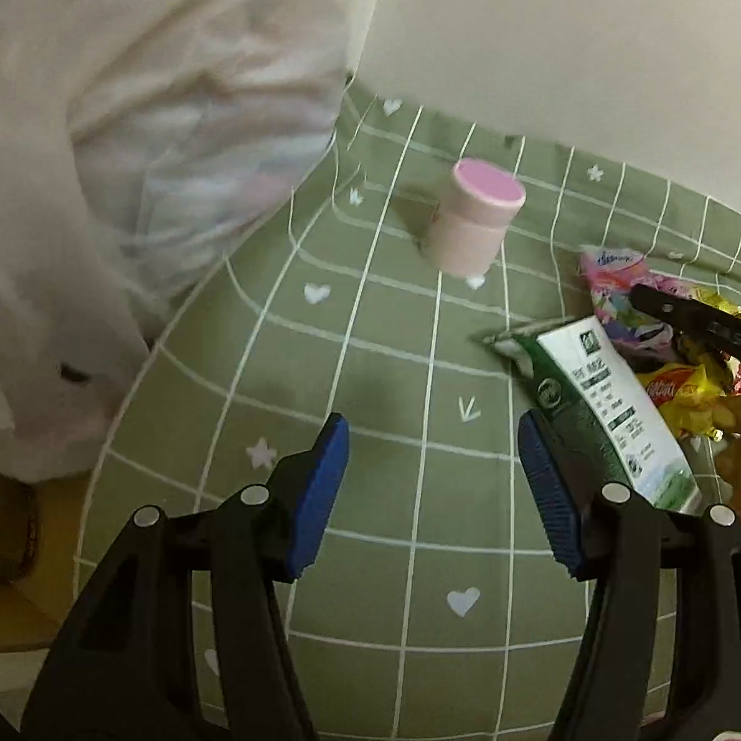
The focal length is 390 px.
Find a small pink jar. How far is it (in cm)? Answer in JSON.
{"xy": [482, 200], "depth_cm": 21.4}
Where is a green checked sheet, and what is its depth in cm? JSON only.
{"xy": [436, 618], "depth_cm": 13.2}
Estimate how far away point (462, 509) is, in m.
0.17
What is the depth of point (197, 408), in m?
0.15
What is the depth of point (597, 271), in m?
0.27
